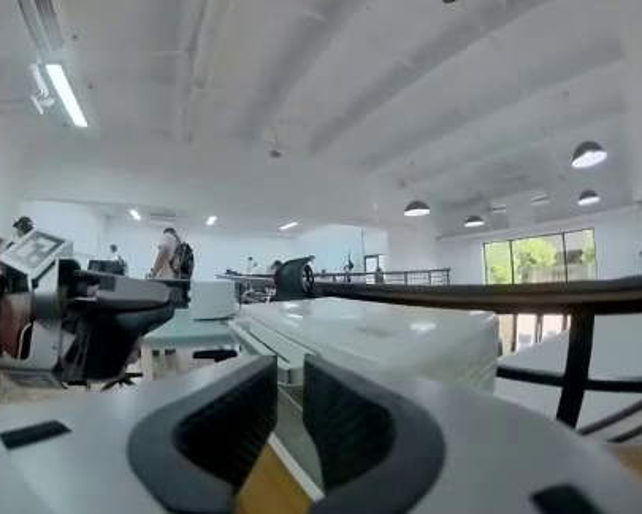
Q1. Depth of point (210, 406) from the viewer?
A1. 6.5 cm

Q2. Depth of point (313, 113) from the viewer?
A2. 335.6 cm

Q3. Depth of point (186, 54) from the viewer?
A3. 179.7 cm

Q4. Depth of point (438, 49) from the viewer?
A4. 219.5 cm

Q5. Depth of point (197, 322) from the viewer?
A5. 132.8 cm

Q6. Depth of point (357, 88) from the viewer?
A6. 289.3 cm

